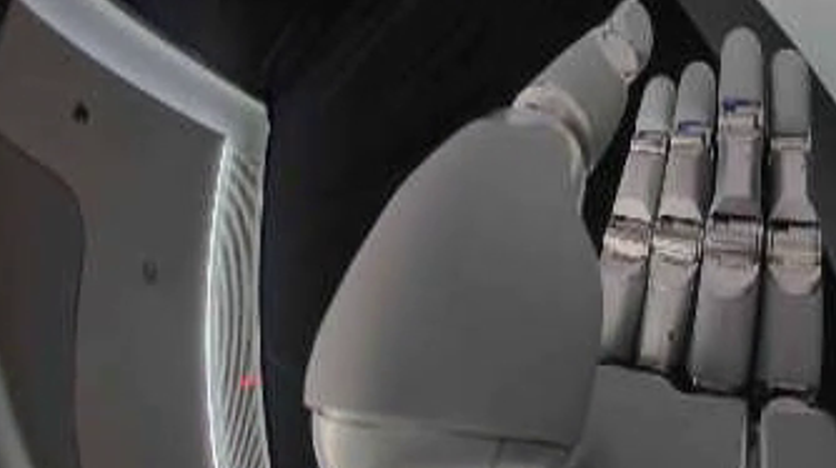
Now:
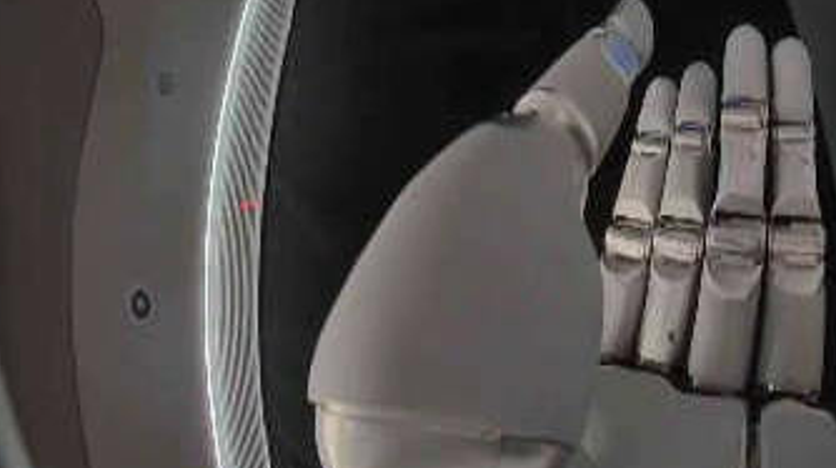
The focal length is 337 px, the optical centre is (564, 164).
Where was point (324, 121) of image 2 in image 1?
[309, 282]
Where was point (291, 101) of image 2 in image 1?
[275, 269]
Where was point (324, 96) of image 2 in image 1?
[305, 257]
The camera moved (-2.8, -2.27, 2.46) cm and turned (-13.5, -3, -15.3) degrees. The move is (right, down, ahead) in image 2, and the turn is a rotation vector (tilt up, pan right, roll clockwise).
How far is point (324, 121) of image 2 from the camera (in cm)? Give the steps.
Match in image 1: (309, 282)
Lens distortion: too large to triangulate
Depth by eye ≈ 100.0 cm
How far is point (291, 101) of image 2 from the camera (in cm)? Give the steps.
Match in image 1: (275, 269)
Lens distortion: too large to triangulate
Depth by eye ≈ 110.1 cm
